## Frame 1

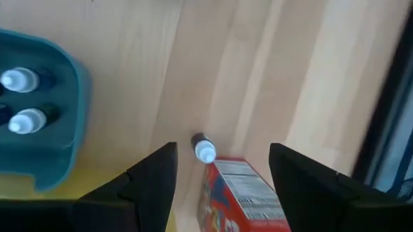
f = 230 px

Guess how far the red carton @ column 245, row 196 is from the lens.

16.8 cm.

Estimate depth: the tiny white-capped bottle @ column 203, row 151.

19.7 cm.

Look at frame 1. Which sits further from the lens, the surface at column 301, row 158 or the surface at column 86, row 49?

The surface at column 86, row 49.

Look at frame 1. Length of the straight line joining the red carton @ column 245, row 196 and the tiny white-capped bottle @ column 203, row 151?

5.1 cm.

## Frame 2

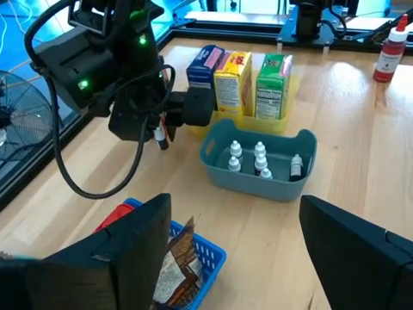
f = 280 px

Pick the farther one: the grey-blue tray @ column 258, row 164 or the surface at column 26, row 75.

The surface at column 26, row 75.

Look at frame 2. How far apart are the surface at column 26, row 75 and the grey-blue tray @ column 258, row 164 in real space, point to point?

296.3 cm.

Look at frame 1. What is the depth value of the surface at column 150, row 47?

21.0 cm.

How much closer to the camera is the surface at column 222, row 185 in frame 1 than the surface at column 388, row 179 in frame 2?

20.7 cm.

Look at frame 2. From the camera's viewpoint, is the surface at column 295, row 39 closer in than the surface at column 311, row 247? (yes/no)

No.

